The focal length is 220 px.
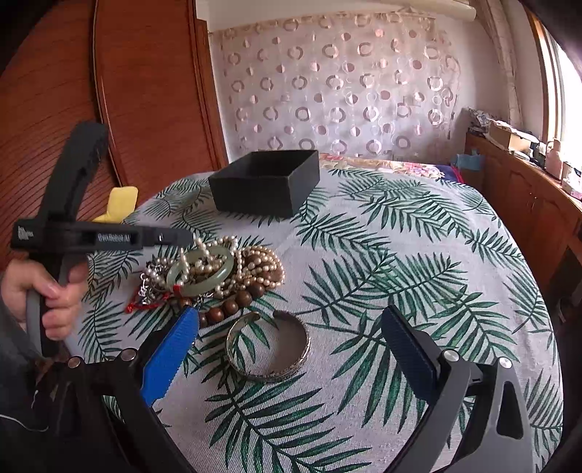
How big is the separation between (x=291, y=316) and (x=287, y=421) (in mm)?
78

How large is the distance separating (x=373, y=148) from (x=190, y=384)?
221.4cm

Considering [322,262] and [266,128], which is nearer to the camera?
[322,262]

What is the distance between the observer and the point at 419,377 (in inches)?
2.43

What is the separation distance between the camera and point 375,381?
0.119 metres

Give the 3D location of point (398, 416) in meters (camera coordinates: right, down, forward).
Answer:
(0.067, 0.105, 0.095)

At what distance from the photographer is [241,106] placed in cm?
196.1

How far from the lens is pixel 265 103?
6.216ft

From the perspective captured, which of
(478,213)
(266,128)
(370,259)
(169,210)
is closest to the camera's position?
(370,259)

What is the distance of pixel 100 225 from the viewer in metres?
0.110

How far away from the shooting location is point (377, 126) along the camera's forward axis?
174.3 centimetres

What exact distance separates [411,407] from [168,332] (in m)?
0.145

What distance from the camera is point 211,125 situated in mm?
1264

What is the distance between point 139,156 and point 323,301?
1.079 m

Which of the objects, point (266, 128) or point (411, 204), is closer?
point (411, 204)

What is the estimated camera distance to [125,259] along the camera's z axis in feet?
0.867

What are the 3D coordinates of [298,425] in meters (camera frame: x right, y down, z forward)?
(0.005, 0.109, 0.103)
